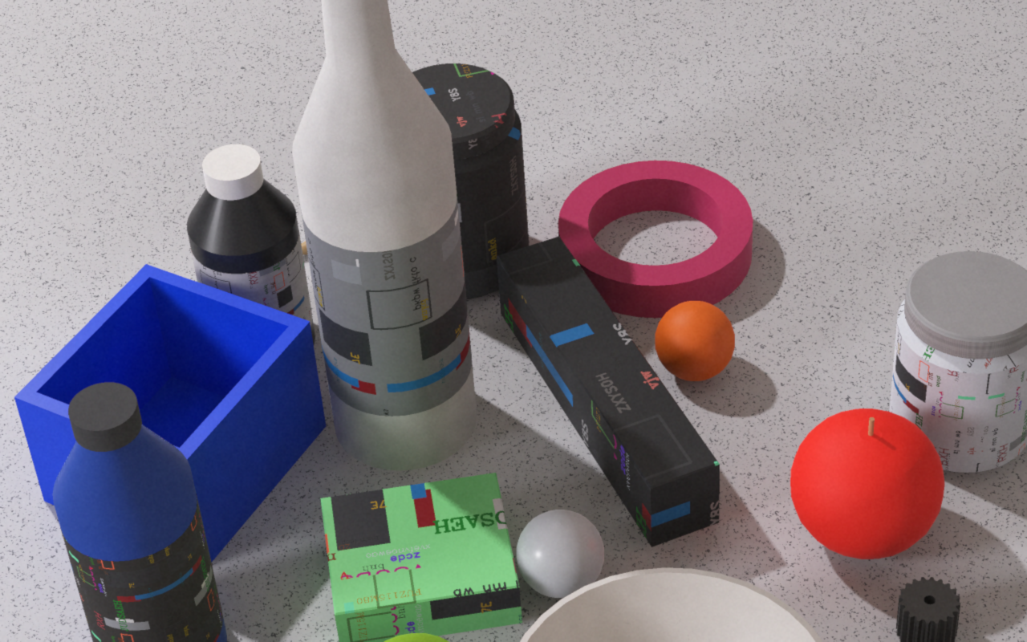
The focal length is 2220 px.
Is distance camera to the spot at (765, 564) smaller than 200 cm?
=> Yes
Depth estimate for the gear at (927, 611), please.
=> About 103.8 cm
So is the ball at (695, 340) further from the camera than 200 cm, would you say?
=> No
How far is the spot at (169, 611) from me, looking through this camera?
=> About 101.8 cm
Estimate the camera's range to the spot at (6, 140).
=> About 138.4 cm
